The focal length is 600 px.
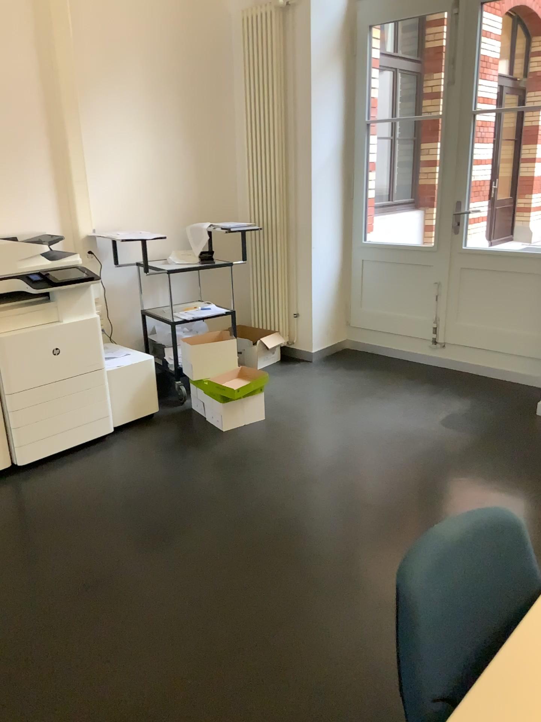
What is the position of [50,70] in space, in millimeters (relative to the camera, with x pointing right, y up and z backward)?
(-1337, 1727, -3664)

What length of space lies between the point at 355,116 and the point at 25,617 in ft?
13.0

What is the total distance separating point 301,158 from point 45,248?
77.7 inches

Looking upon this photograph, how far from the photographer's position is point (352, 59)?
175 inches

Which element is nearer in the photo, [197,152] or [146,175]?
[146,175]

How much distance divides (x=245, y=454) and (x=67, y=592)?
1293 mm

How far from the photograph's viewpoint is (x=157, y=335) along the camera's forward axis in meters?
4.50

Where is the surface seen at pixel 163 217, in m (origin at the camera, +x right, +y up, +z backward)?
(-0.79, 1.02, -4.48)

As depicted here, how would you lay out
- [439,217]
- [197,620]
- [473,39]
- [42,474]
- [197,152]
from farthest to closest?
[197,152] → [439,217] → [473,39] → [42,474] → [197,620]

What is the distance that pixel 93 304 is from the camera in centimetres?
337

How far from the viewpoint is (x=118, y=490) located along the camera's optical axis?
9.68 feet

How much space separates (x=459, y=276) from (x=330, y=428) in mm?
1628

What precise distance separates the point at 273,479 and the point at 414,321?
2.19 m

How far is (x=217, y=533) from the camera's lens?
2590 millimetres

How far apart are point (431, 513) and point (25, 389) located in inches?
82.8

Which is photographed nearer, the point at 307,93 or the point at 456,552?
the point at 456,552

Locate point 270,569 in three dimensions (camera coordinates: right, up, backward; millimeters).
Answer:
(5, -846, -2340)

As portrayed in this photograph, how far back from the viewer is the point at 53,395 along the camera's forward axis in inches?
127

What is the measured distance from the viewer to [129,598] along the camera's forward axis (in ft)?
7.22

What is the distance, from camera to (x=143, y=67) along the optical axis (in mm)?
4137

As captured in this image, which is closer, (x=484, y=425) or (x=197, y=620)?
(x=197, y=620)

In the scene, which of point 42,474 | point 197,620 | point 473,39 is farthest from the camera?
point 473,39

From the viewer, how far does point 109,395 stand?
3549mm
